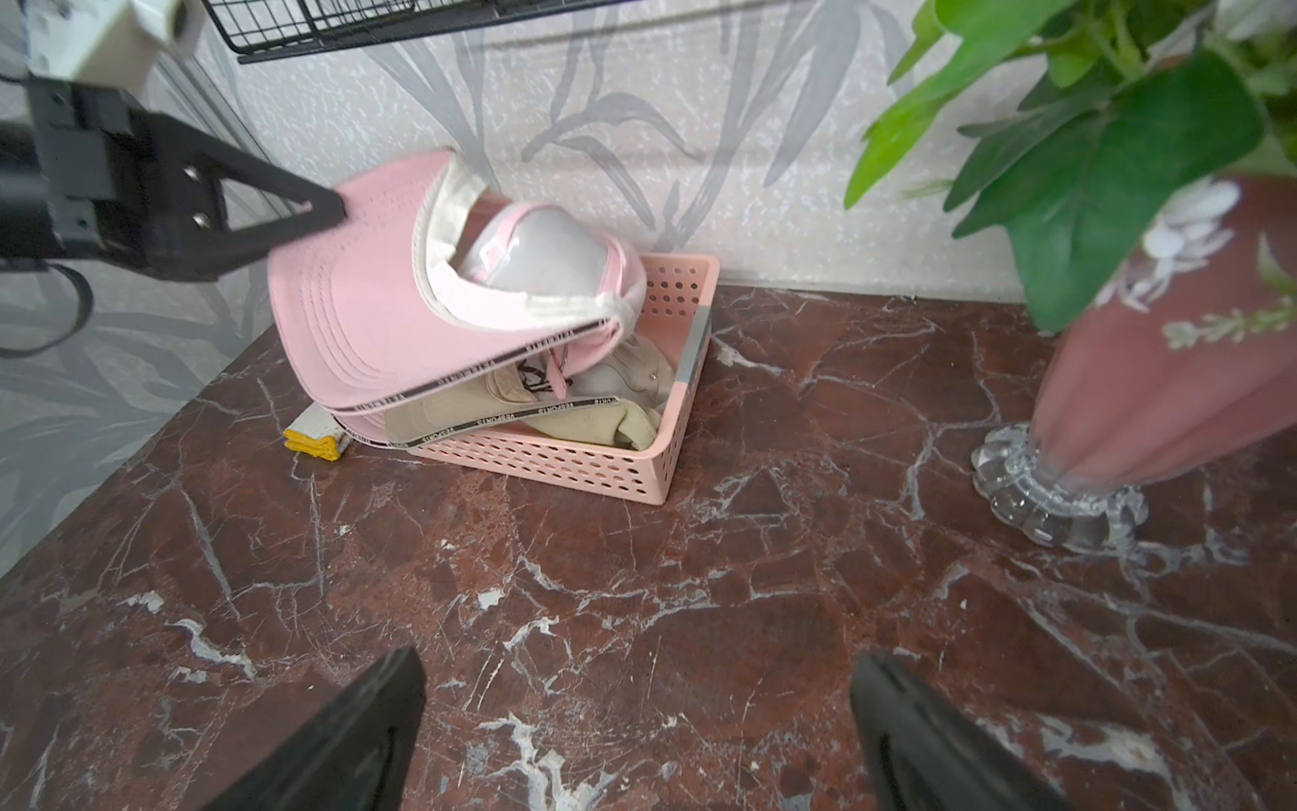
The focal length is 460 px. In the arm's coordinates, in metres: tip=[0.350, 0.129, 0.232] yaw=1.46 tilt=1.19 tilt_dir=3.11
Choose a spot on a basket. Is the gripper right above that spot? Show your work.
Basket: at (515, 451)
Spot straight below the gripper: (717, 774)
Offset right in the picture ≈ -0.134 m
Offset up in the picture ≈ 0.189 m
Picture right, in the arm's axes = (cos(yaw), sin(yaw)) = (cos(1.46), sin(1.46)) = (0.111, 0.994)
Picture up, in the arm's axes = (-sin(yaw), cos(yaw)) = (-0.994, 0.111)
Move = offset right · picture right + offset up · picture up = -0.134 · (0.111, 0.994) + 0.189 · (-0.994, 0.111) = (-0.203, -0.112) m
Target = tip + move = (0.350, 0.129) + (-0.203, -0.112) = (0.147, 0.017) m
Length of the move = √((-0.203)² + (-0.112)²) = 0.232 m
Lined up (within 0.02 m)? 0.232 ≥ 0.02, so no
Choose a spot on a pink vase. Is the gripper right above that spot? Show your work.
Pink vase: at (1168, 386)
Spot straight below the gripper: (717, 774)
Offset right in the picture ≈ 0.217 m
Offset up in the picture ≈ 0.112 m
Picture right, in the arm's axes = (cos(yaw), sin(yaw)) = (cos(1.46), sin(1.46)) = (0.111, 0.994)
Picture up, in the arm's axes = (-sin(yaw), cos(yaw)) = (-0.994, 0.111)
Move = offset right · picture right + offset up · picture up = 0.217 · (0.111, 0.994) + 0.112 · (-0.994, 0.111) = (-0.087, 0.228) m
Target = tip + move = (0.350, 0.129) + (-0.087, 0.228) = (0.263, 0.357) m
Length of the move = √((-0.087)² + 0.228²) = 0.244 m
Lined up (within 0.02 m)? 0.244 ≥ 0.02, so no
